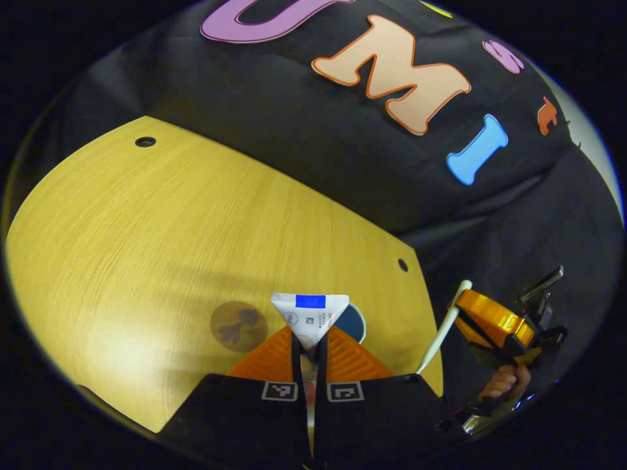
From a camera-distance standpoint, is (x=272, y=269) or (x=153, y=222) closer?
(x=153, y=222)

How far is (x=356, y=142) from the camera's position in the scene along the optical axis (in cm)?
47.8

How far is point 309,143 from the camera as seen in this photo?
489 mm

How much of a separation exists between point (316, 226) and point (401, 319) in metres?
0.36

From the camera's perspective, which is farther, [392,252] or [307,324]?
[392,252]

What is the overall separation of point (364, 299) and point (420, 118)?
0.53m

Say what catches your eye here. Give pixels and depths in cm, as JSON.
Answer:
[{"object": "table", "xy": [155, 228], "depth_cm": 26.9}]

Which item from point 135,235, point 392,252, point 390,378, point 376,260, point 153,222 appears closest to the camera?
point 390,378

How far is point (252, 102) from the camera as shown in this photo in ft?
1.28

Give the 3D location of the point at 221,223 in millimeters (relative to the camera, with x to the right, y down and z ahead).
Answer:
(-170, -25, 360)

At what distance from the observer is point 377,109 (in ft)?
1.30

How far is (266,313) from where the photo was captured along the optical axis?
304 mm

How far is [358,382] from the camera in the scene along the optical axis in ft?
0.21

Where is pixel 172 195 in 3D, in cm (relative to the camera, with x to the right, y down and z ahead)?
(-26.5, -8.6, 32.4)

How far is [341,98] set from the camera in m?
0.38

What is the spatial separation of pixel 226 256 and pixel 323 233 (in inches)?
10.34

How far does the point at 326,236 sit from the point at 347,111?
0.36 meters

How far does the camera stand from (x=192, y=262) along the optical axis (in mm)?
283
